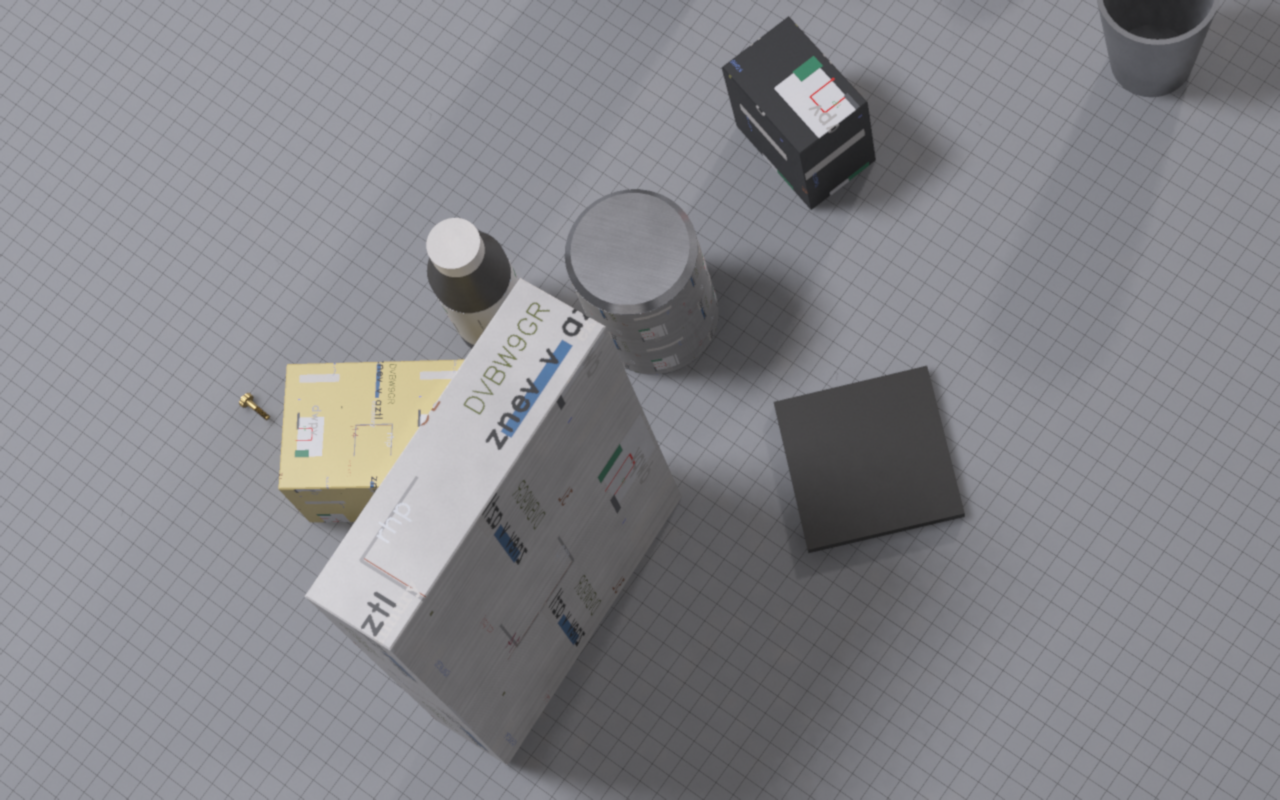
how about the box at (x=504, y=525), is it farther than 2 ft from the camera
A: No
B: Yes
B
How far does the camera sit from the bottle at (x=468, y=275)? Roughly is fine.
5 ft.
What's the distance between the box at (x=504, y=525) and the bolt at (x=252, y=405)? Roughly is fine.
1 ft.
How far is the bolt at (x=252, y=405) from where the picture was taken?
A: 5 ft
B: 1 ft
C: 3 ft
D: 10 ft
A
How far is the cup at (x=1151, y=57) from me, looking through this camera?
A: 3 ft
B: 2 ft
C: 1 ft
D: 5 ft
D
